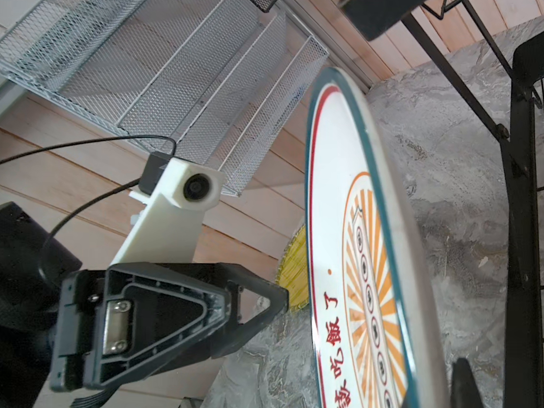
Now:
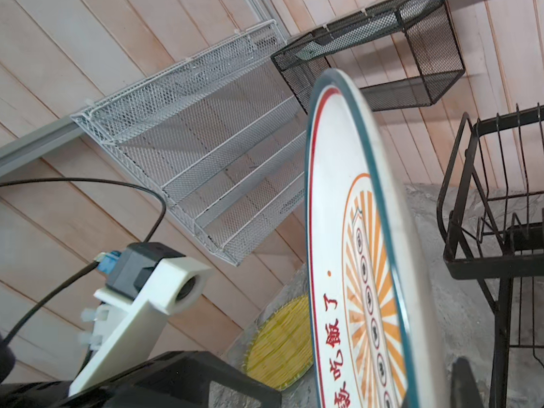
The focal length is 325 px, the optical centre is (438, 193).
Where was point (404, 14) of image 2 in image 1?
out of view
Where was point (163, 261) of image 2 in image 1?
moved
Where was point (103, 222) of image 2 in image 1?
[96, 183]
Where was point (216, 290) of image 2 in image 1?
[241, 229]
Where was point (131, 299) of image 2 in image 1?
moved
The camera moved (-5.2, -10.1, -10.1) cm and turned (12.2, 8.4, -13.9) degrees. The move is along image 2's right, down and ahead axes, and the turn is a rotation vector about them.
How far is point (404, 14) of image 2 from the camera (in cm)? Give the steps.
Match in image 1: out of view, so can't triangulate
Depth by eye ~ 43.4 cm
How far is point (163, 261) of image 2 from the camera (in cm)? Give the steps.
Match in image 1: it moved, so can't triangulate
Depth by eye ~ 21.9 cm
